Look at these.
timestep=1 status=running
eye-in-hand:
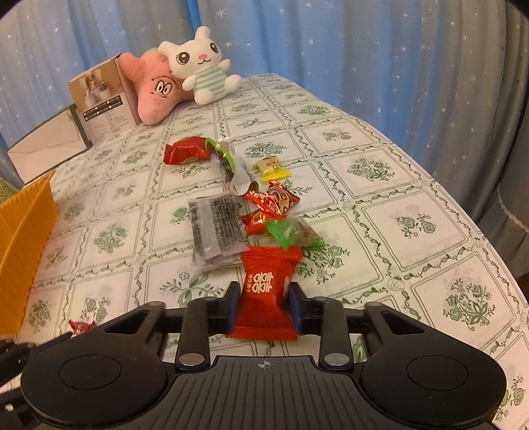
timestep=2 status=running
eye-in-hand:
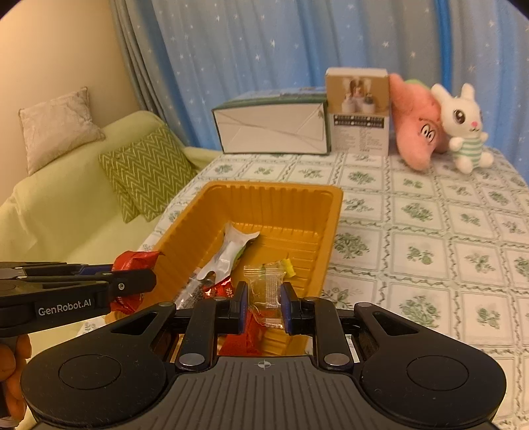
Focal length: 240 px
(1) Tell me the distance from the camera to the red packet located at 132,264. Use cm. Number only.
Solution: 17.4
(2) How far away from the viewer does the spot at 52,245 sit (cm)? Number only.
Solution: 88.3
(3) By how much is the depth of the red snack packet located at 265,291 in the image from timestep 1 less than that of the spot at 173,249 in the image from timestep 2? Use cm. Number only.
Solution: 18.3
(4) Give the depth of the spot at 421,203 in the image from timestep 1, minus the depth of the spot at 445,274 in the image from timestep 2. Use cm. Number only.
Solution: -4.1
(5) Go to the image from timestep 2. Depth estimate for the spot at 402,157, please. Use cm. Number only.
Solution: 46.2
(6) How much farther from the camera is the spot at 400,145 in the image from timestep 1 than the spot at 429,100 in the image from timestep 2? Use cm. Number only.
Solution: 47.7
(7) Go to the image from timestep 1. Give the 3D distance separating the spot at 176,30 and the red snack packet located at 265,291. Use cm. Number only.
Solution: 71.9
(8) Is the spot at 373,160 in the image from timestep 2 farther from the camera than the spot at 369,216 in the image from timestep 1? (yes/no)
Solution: Yes
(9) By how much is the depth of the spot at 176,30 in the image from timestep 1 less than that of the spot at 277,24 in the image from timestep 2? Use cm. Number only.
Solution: 14.1
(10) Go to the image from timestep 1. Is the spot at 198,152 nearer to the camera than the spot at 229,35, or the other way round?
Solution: spot at 198,152
